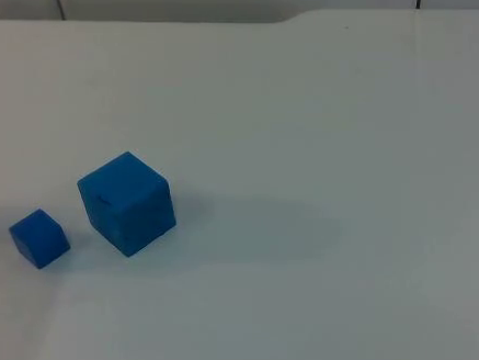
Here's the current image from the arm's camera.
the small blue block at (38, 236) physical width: 1.4 inches
